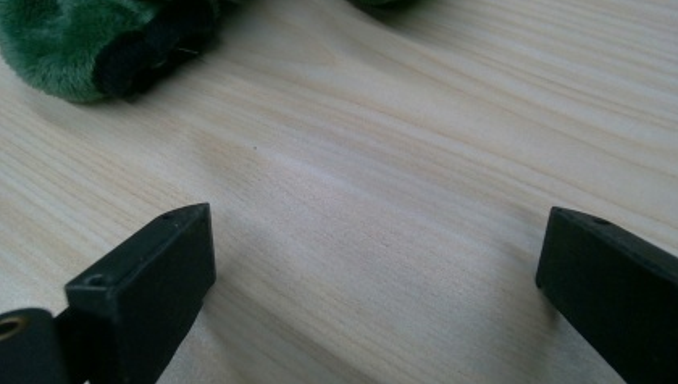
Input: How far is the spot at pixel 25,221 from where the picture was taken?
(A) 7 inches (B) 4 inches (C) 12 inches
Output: B
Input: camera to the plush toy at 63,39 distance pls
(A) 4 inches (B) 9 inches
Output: A
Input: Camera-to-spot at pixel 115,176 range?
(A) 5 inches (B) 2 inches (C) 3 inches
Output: A
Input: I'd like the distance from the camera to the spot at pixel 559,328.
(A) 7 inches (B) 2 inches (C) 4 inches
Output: C
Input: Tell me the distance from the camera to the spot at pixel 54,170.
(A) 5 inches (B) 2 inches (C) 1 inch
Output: A
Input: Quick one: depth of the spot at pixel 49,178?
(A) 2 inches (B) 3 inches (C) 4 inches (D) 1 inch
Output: C
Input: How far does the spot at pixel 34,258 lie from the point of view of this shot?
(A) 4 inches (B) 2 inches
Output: A
